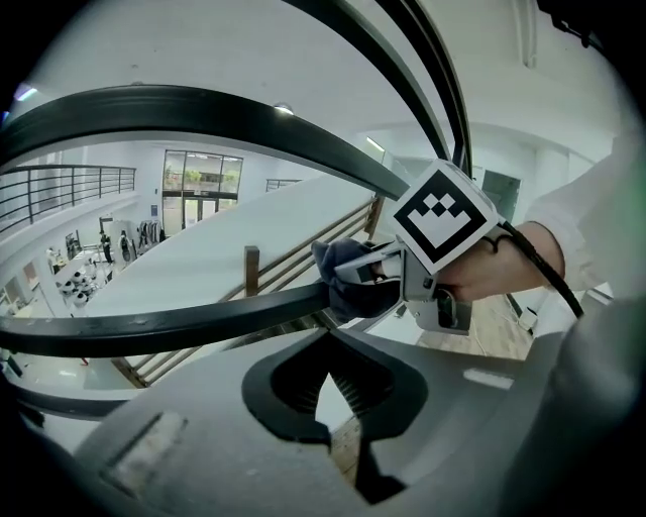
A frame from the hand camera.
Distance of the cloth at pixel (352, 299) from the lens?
0.7 feet
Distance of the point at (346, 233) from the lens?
7.7 feet
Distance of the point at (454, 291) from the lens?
0.4 feet
